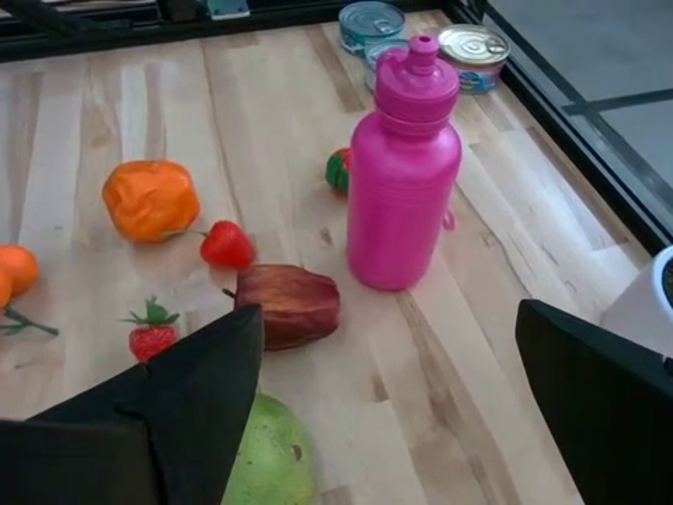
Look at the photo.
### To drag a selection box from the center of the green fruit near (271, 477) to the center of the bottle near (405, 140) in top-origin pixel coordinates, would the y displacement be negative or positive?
negative

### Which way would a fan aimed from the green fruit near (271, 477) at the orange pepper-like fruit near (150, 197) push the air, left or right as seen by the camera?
left

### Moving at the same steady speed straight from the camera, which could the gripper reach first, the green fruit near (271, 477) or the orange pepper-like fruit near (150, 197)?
the green fruit

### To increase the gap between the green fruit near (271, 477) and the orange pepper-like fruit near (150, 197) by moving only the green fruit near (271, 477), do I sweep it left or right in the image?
right

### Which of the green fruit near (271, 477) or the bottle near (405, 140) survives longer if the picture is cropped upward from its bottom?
the bottle

